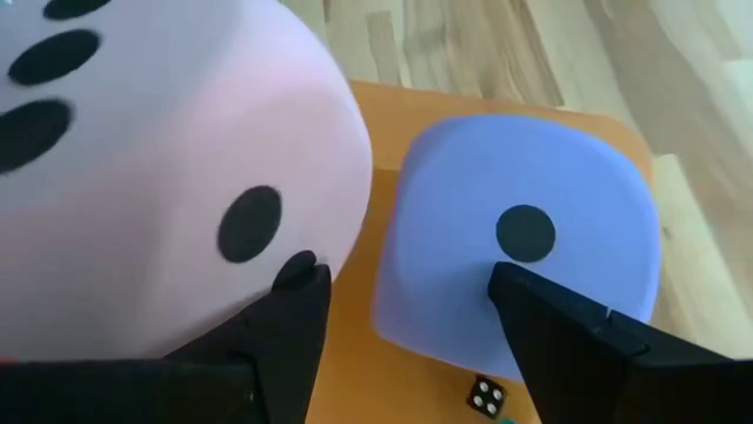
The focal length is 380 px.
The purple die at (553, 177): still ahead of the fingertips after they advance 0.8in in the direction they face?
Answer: No
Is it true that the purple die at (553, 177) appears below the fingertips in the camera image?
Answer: No
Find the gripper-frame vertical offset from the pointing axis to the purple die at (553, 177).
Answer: Up 2.7cm
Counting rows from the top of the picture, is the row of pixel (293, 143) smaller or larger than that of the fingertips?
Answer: Smaller
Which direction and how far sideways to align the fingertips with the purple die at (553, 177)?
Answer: Right 3.8cm
